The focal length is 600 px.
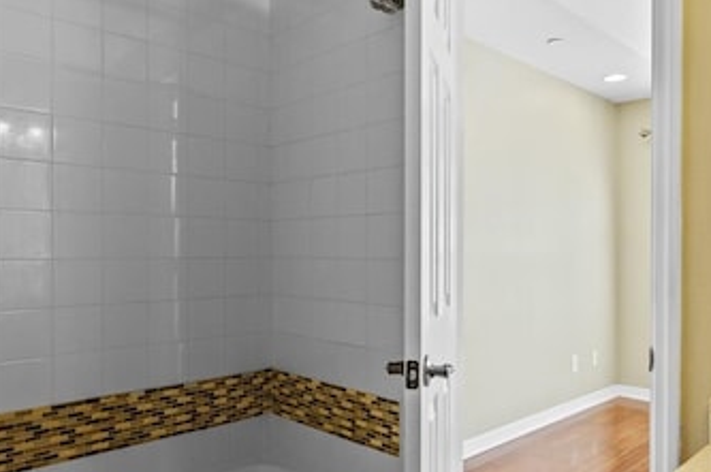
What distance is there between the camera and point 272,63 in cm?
259

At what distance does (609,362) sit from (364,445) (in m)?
3.46

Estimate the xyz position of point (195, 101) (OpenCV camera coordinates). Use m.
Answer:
(-0.61, -0.52, 2.34)

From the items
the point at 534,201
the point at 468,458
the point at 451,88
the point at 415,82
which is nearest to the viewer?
the point at 415,82

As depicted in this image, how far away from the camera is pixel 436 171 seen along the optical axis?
1.60 m

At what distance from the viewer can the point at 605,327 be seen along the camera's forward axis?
4.88m

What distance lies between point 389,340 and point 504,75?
7.88ft

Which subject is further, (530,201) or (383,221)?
(530,201)

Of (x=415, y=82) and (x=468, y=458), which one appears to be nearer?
(x=415, y=82)

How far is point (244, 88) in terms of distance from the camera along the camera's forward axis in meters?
2.50

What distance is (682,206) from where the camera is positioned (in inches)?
51.5

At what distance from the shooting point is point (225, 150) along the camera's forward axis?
243 cm

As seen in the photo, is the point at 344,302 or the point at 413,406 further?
the point at 344,302

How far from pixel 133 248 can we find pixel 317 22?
3.64 feet

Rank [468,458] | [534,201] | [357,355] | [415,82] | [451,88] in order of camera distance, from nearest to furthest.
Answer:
[415,82] < [451,88] < [357,355] < [468,458] < [534,201]

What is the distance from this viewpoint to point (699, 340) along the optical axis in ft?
4.19

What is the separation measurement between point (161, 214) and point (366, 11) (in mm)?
1049

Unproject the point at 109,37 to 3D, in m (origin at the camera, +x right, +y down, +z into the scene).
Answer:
(-0.85, -0.69, 2.12)

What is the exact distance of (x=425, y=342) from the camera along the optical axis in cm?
141

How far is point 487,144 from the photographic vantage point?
372 centimetres

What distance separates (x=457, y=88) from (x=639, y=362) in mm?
3786

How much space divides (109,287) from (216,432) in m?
0.72

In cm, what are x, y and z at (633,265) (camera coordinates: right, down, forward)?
(232, 25, 499)
